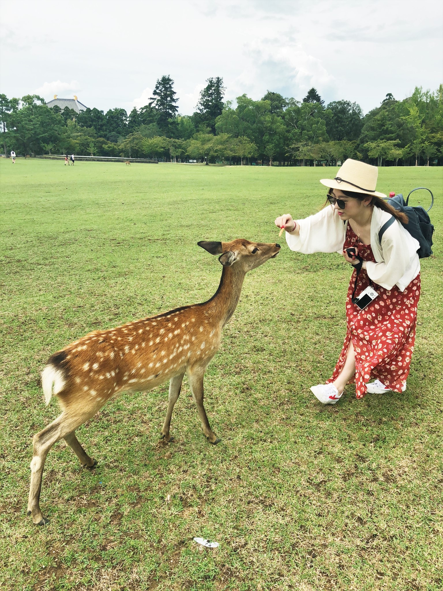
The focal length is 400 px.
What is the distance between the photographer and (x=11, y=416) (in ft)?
9.59

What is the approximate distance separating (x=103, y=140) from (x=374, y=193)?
72.9 metres

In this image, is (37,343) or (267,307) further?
(267,307)

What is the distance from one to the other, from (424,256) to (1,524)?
310 cm

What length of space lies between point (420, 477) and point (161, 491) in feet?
5.13

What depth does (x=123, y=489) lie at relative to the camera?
236 centimetres

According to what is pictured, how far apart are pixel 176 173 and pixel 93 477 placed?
28.8 meters

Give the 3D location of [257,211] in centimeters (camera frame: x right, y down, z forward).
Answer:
(100, -237, 1117)

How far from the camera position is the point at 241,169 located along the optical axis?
38219 millimetres

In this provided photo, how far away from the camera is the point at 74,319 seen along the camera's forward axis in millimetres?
4477

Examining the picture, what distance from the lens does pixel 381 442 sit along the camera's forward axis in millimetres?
2695

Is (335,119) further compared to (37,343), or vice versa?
(335,119)

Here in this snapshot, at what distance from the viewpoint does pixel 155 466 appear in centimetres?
253

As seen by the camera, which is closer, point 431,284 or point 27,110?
point 431,284

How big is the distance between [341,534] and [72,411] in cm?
156

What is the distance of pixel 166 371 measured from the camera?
2.50 m

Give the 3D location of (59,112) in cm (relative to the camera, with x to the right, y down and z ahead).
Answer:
(-3139, -3543, 7725)

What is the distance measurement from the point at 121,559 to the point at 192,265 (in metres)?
4.83

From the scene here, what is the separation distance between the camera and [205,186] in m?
18.6

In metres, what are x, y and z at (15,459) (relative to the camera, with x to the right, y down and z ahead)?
(-1.33, 1.05, 2.56)

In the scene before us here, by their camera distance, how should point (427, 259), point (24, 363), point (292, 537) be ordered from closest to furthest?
point (292, 537)
point (24, 363)
point (427, 259)

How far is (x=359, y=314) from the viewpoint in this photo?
9.85 feet

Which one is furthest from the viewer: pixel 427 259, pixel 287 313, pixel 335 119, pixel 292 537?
pixel 335 119
